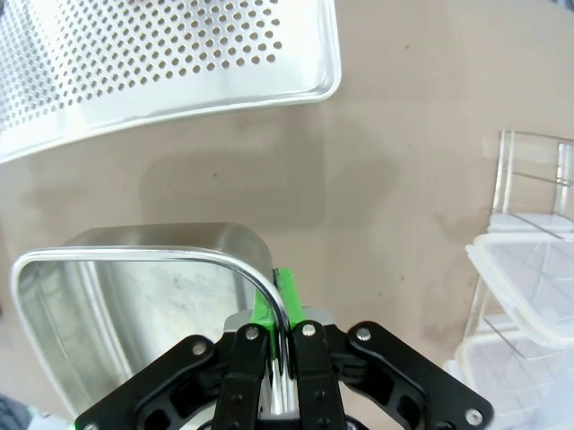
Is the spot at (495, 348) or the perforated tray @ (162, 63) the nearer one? Should be the perforated tray @ (162, 63).
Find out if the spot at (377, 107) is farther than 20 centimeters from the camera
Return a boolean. true
